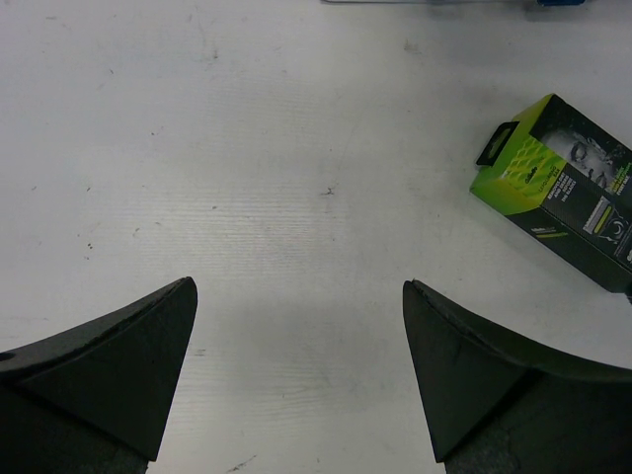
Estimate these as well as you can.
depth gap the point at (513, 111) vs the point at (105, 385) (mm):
310
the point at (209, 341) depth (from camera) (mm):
347
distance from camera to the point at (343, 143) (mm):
373
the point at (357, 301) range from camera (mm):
363
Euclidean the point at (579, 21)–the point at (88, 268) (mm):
553
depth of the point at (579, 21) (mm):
411
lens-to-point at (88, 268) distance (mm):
341
